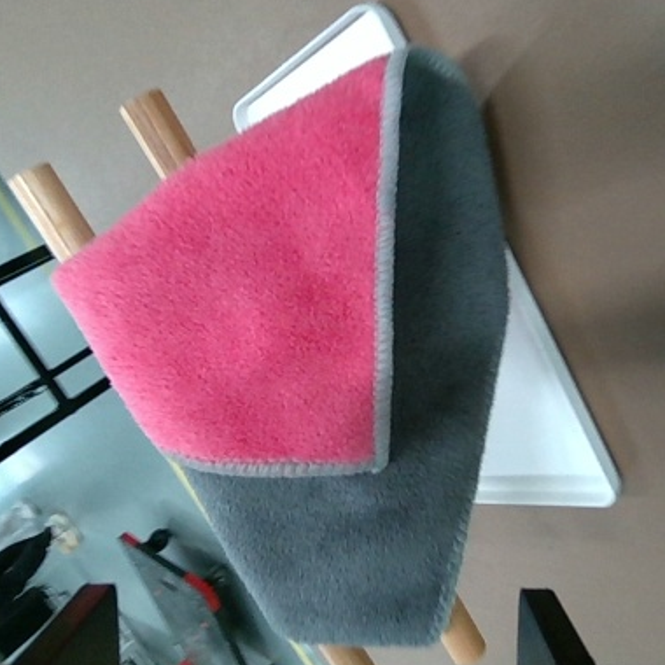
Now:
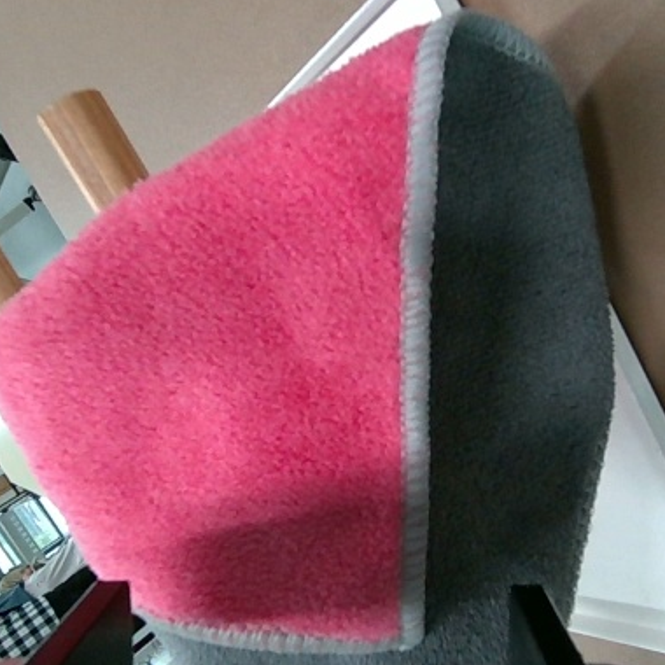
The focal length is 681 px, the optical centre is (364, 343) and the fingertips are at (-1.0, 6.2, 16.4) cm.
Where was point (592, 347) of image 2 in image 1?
[494, 270]
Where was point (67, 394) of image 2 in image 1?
[140, 302]
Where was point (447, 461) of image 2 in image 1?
[400, 347]
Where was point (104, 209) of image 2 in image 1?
[173, 171]
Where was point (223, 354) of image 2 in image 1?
[255, 270]
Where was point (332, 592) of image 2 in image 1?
[328, 430]
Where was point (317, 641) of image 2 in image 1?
[318, 466]
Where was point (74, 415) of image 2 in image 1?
[144, 317]
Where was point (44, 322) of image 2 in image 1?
[130, 249]
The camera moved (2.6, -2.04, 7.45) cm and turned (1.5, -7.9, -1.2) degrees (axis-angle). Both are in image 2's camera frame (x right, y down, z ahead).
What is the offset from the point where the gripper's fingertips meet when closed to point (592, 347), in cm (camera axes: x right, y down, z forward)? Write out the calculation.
Same point in image 1: (494, 270)
Lens distortion: small
Without the rotation = (494, 270) rotated by (-1.5, 7.9, 1.2) degrees = (596, 289)
Disparity in y = 289 - 347 = -58 px
Pixels from centre = 289 - 343 = -54 px
Depth = (focal length · move down - pixels from centre · move ahead) / disparity = (681 · (-2.04) - (-54) · 7.45) / (-58) = (-1389.24 - (-402.3)) / (-58) = -986.94 / (-58) = 17.0 cm
Right of the camera = (x - centre x) · depth / focal length = (592 - 364) · 17.0 / 681 = 5.7 cm
Down from the camera = (y - centre y) · depth / focal length = (347 - 343) · 17.0 / 681 = 0.1 cm
From the fingertips = (right, down, depth) - fingertips = (5.7, 0.1, 17.0) - (-1.0, 6.2, 16.4) = (6.7, -6.1, 0.6) cm
Between the fingers? no
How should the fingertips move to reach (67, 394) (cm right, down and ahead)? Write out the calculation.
Same point in image 1: (140, 302)
Lens distortion: small
Without the rotation = (140, 302) rotated by (-1.5, 7.9, 1.2) degrees = (241, 317)
Disparity in x = 241 - 67 = 174 px
Pixels from centre = 241 - 364 = -123 px
Depth = (focal length · move right - pixels from centre · move ahead) / disparity = (681 · 2.6 - (-123) · 7.45) / 174 = (1770.6 - (-916.35)) / 174 = 2686.95 / 174 = 15.4 cm
Right of the camera = (x - centre x) · depth / focal length = (67 - 364) · 15.4 / 681 = -6.7 cm
Down from the camera = (y - centre y) · depth / focal length = (394 - 343) · 15.4 / 681 = 1.2 cm
From the fingertips = (right, down, depth) - fingertips = (-6.7, 1.2, 15.4) - (-1.0, 6.2, 16.4) = (-5.7, -5.0, -1.0) cm
Between the fingers? no
